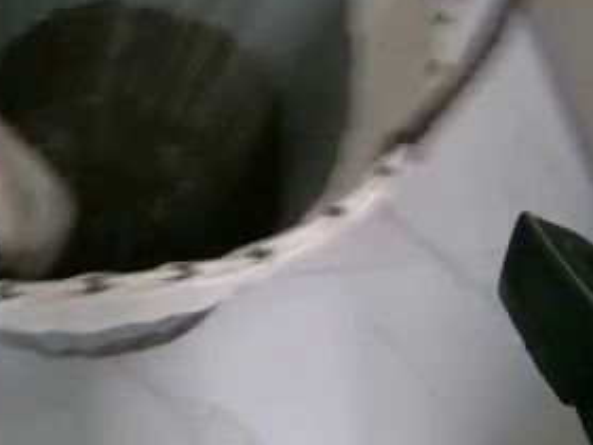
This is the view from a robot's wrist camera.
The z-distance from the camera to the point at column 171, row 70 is 78 cm.
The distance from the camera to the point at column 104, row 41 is 72 cm.
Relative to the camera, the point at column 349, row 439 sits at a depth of 80 cm.
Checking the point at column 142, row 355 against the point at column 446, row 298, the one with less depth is the point at column 142, row 355.
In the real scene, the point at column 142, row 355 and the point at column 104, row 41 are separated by 34 cm, point to point.
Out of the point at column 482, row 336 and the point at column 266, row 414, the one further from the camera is the point at column 482, row 336.
